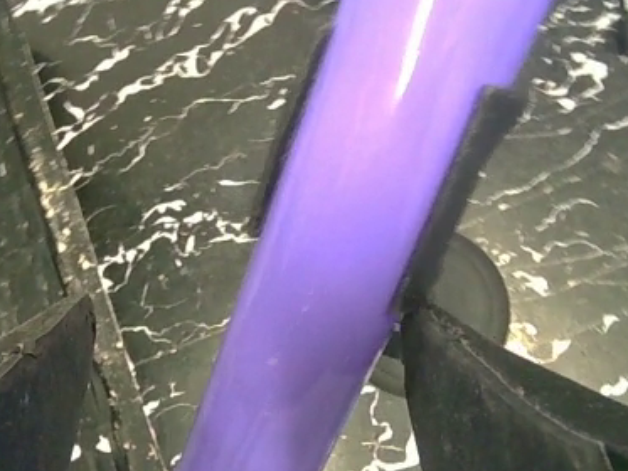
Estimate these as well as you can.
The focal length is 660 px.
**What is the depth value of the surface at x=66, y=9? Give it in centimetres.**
55.3

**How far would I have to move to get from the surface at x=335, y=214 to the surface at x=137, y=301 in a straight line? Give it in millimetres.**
405

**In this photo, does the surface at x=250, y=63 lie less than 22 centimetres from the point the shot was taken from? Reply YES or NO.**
NO

